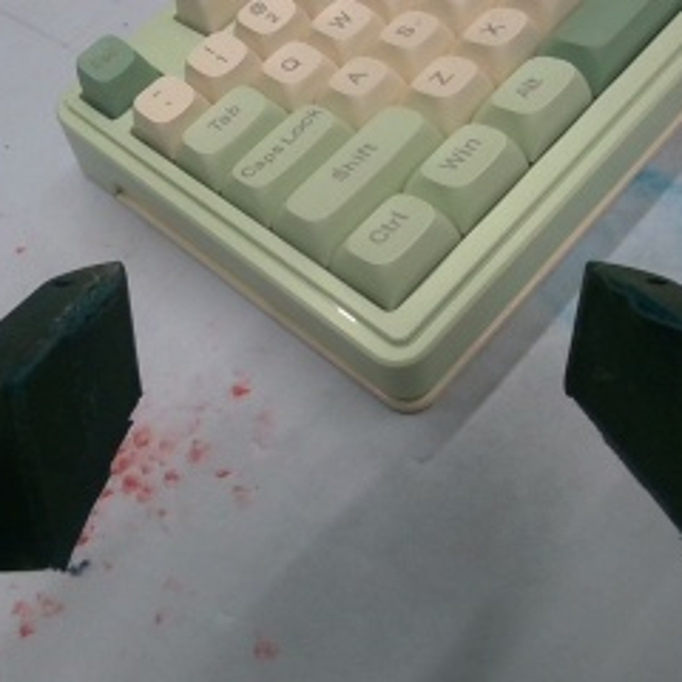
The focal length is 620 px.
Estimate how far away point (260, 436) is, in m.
0.14
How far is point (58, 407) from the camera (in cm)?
7.8
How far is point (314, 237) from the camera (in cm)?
13.2
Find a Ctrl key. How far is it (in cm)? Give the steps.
Pixel: (393, 248)
Edge pixels: (357, 289), (432, 208)
Apparent size = sqrt((432 - 357)**2 + (289 - 208)**2) = 110 px
Real size ~ 2.2 cm
Distance = focal length * real size / apparent size = 620 * 2.2 / 110 = 12.4 cm
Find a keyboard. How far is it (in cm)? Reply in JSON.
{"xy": [376, 149], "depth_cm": 13.7}
